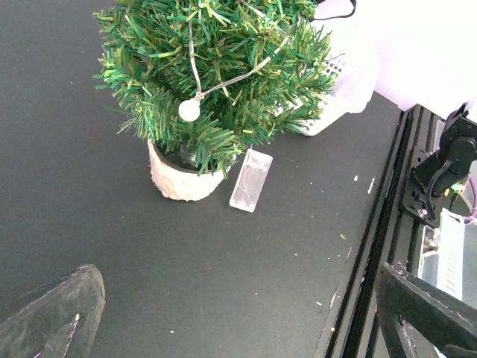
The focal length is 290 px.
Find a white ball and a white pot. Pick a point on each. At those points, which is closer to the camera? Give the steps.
White ball: at (189, 108), depth ≈ 21.0 cm
White pot: at (177, 183), depth ≈ 32.8 cm
Depths: 21.0 < 32.8
Closer: white ball
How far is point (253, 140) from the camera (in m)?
0.250
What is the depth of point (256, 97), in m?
0.235
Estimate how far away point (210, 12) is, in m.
0.178
